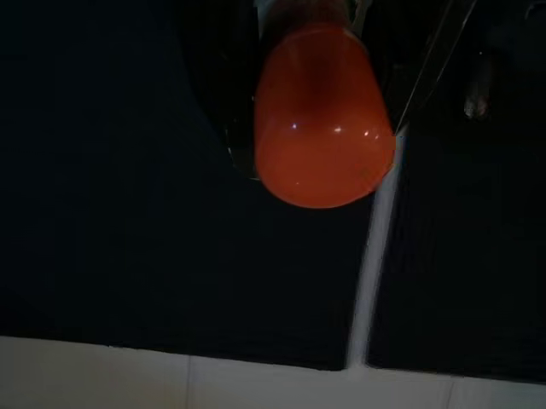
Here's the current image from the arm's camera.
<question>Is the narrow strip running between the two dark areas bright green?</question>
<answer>No, the strip between the dark areas is pale grey.</answer>
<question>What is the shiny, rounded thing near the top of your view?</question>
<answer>It is a glossy orange-red object with a rounded end, perhaps a bottle or cup.</answer>
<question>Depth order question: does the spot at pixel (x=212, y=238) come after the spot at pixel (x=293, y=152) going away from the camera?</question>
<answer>Yes</answer>
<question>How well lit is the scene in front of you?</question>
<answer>Very dim and dark</answer>
